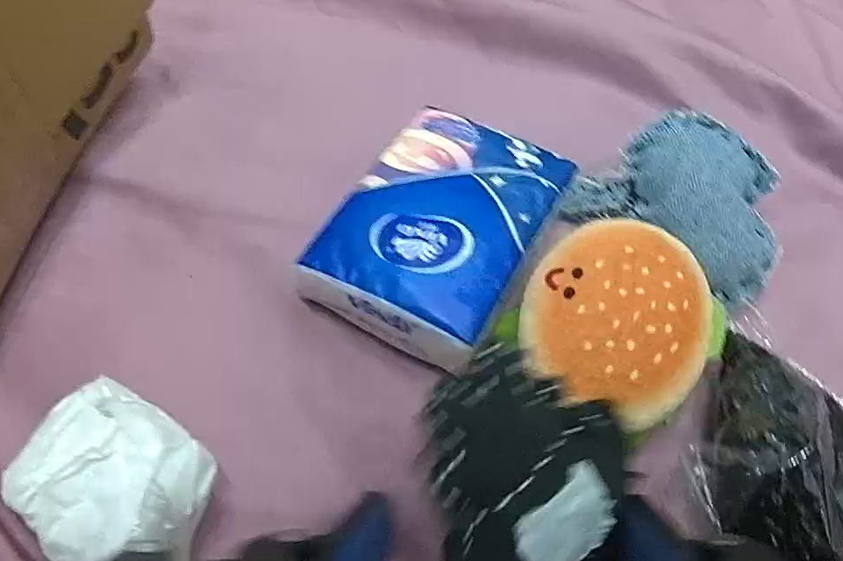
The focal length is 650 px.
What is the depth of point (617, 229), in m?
0.161
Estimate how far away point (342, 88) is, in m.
0.204
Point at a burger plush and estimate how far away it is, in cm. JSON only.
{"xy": [617, 313], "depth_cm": 14.9}
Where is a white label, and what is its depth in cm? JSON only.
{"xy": [567, 524], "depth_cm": 12.0}
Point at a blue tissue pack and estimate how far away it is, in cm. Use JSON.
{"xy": [437, 234], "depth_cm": 15.6}
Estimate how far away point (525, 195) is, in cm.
16.7
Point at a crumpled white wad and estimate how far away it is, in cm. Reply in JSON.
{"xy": [108, 475], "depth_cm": 11.0}
